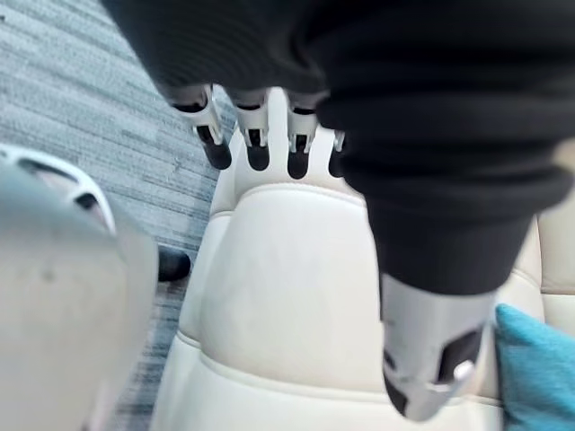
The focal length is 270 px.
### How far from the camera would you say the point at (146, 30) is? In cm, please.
6.4 cm

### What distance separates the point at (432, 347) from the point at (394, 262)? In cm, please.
2.3 cm

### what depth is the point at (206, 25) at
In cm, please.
6.0 cm

